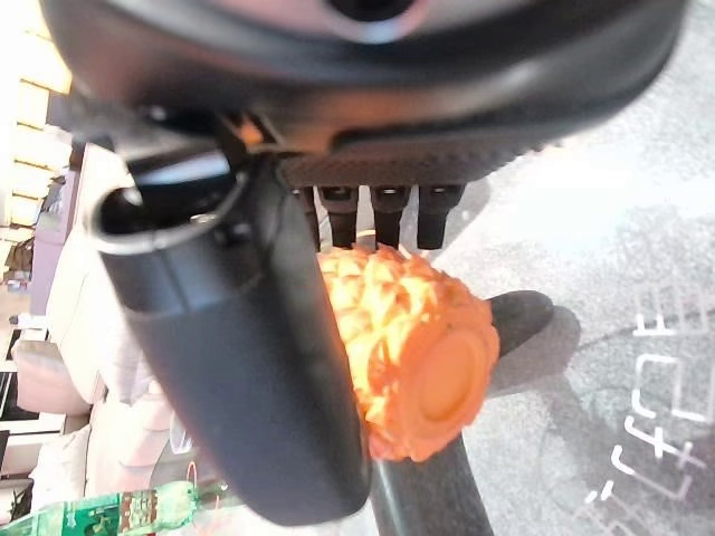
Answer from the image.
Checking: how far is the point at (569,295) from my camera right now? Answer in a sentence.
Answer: From where the picture was taken, the point at (569,295) is about 51cm away.
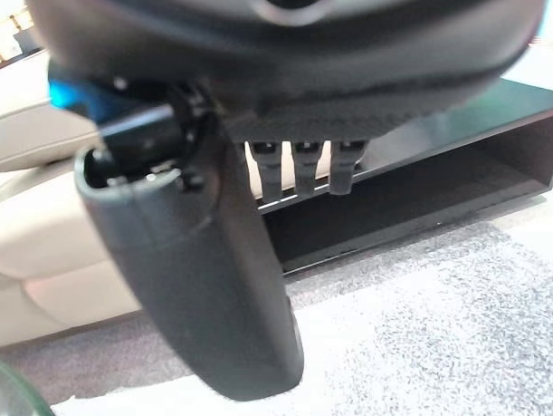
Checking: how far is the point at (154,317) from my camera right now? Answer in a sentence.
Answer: From where the picture was taken, the point at (154,317) is about 7cm away.
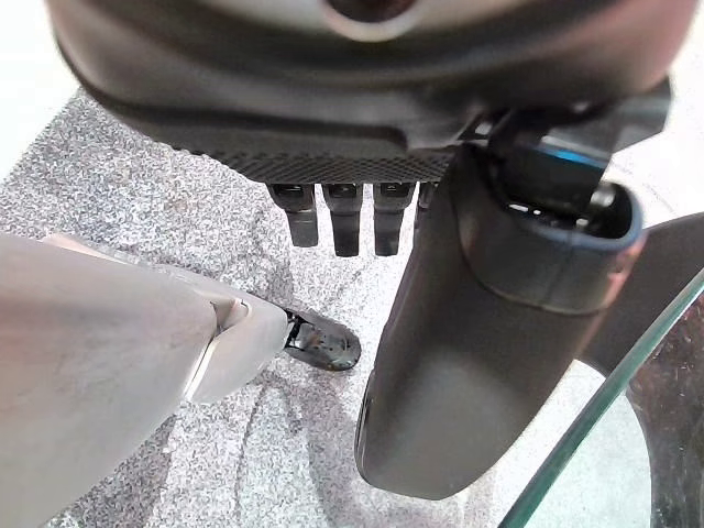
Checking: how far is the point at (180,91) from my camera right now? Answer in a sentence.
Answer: From where the picture was taken, the point at (180,91) is about 5cm away.
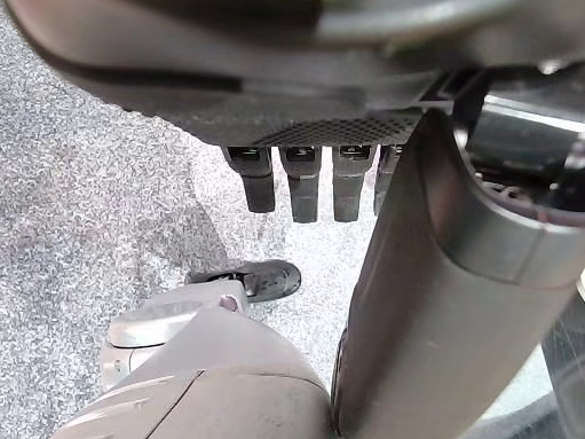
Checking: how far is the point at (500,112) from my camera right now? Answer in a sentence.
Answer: From where the picture was taken, the point at (500,112) is about 5cm away.
